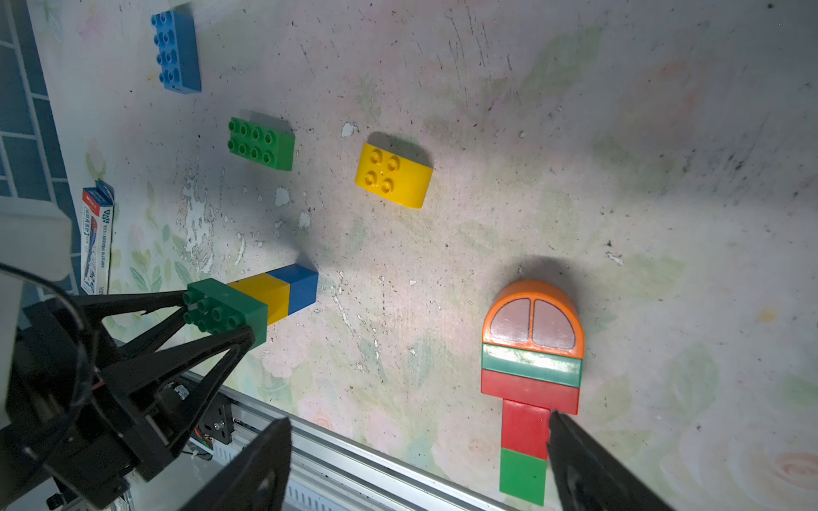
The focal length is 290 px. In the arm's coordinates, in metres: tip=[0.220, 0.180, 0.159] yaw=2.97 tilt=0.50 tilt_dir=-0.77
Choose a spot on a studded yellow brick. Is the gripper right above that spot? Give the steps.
Studded yellow brick: pixel (390, 176)
Going straight down, the gripper lands at: (491, 300)
Gap right in the image ≈ -0.077 m
Gap up in the image ≈ 0.088 m
Image right, in the arm's axes = (cos(yaw), sin(yaw)) = (cos(2.97), sin(2.97)) = (-0.985, 0.171)
Image up, in the arm's axes = (-sin(yaw), cos(yaw)) = (-0.171, -0.985)
Move = gap right × image right + gap up × image up = -0.077 × (-0.985, 0.171) + 0.088 × (-0.171, -0.985) = (0.061, -0.100) m
Target = tip + move = (0.220, 0.180) + (0.061, -0.100) = (0.281, 0.080) m
Distance to move = √(0.061² + (-0.100)²) = 0.117 m
Lined up (within 0.02 m)? 0.117 ≥ 0.02, so no
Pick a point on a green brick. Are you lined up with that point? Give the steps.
Green brick: pixel (260, 144)
Going straight down, the gripper lands at: (491, 300)
Gap right in the image ≈ -0.216 m
Gap up in the image ≈ 0.120 m
Image right, in the arm's axes = (cos(yaw), sin(yaw)) = (cos(2.97), sin(2.97)) = (-0.985, 0.171)
Image up, in the arm's axes = (-sin(yaw), cos(yaw)) = (-0.171, -0.985)
Move = gap right × image right + gap up × image up = -0.216 × (-0.985, 0.171) + 0.120 × (-0.171, -0.985) = (0.192, -0.155) m
Target = tip + move = (0.220, 0.180) + (0.192, -0.155) = (0.412, 0.025) m
Distance to move = √(0.192² + (-0.155)²) = 0.247 m
Lined up (within 0.02 m)? 0.247 ≥ 0.02, so no
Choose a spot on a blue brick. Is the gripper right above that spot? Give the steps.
Blue brick: pixel (174, 38)
Going straight down, the gripper lands at: (491, 300)
Gap right in the image ≈ -0.322 m
Gap up in the image ≈ 0.222 m
Image right, in the arm's axes = (cos(yaw), sin(yaw)) = (cos(2.97), sin(2.97)) = (-0.985, 0.171)
Image up, in the arm's axes = (-sin(yaw), cos(yaw)) = (-0.171, -0.985)
Move = gap right × image right + gap up × image up = -0.322 × (-0.985, 0.171) + 0.222 × (-0.171, -0.985) = (0.279, -0.274) m
Target = tip + move = (0.220, 0.180) + (0.279, -0.274) = (0.499, -0.094) m
Distance to move = √(0.279² + (-0.274)²) = 0.391 m
Lined up (within 0.02 m)? 0.391 ≥ 0.02, so no
